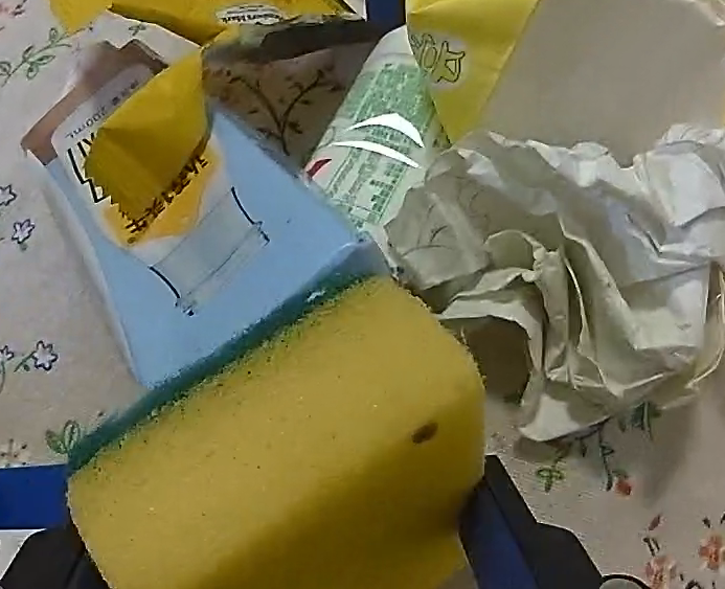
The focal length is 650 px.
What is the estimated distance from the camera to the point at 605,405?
147 mm

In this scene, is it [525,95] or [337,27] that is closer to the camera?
[525,95]

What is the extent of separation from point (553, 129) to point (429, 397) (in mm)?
84

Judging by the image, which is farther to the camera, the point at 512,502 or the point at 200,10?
the point at 200,10

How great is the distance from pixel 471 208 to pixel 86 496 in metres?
0.104

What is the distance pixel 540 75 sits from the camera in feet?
0.449

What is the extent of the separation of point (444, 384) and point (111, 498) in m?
0.051

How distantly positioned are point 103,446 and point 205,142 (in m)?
0.069

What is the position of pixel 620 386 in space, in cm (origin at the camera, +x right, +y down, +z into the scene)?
(5.7, 2.0, 13.4)

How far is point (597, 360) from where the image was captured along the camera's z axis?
13.6 cm

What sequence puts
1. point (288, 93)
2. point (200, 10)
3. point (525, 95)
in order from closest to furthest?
point (525, 95), point (200, 10), point (288, 93)

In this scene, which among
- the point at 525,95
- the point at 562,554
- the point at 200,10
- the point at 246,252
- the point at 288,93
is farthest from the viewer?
the point at 288,93

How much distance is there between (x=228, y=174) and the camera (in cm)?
12.4

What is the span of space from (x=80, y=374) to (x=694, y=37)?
193 mm

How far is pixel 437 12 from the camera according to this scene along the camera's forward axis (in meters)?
0.131

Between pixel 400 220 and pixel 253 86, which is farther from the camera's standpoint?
pixel 253 86

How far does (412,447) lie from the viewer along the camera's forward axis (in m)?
0.090

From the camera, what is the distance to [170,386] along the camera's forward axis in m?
0.096

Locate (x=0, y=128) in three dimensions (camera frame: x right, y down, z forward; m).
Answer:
(-0.137, -0.065, 0.213)

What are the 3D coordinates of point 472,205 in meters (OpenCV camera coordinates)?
(0.026, -0.021, 0.148)

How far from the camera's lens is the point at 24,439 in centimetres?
16.7

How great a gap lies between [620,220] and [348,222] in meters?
0.061

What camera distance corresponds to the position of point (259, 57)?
16.6 cm
